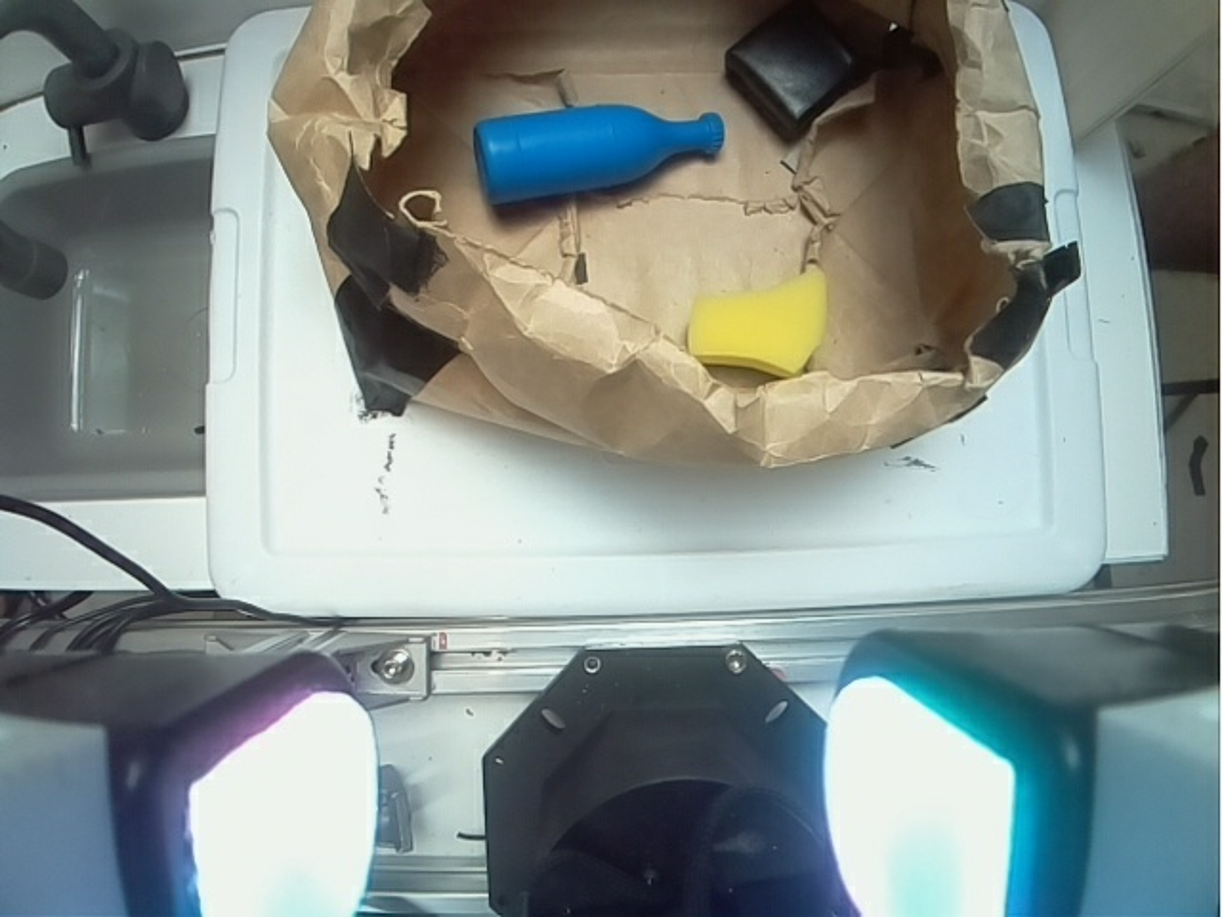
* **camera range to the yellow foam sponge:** 25.5 centimeters
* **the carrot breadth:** no carrot visible
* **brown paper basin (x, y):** (573, 325)
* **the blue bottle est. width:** 3.5 centimeters
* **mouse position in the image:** not in view
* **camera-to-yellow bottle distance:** yellow bottle not visible
